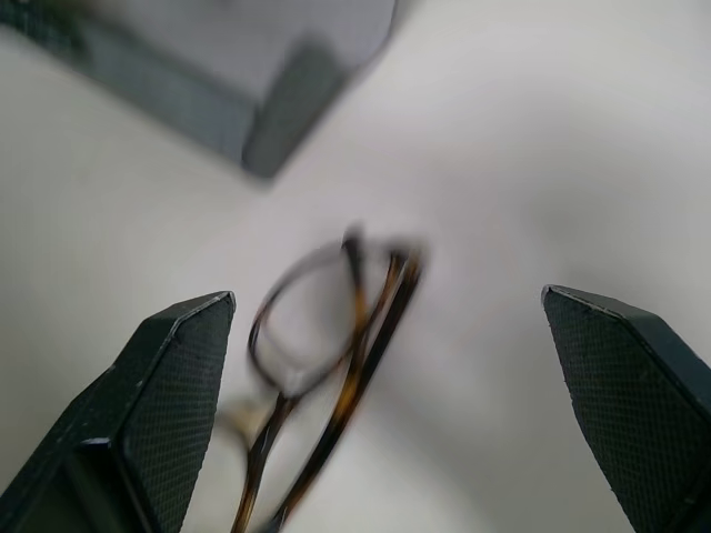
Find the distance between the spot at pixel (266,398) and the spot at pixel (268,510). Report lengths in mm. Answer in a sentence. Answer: My estimate is 32 millimetres.
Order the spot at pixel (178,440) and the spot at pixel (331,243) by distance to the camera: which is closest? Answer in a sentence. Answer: It's the spot at pixel (178,440).
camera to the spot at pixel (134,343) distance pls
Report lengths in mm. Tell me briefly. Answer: 70 millimetres or so.
